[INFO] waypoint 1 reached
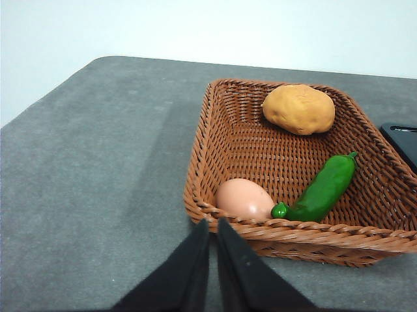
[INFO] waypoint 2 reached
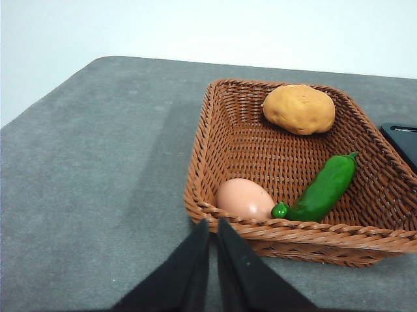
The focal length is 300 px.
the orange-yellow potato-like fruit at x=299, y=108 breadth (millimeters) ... 63
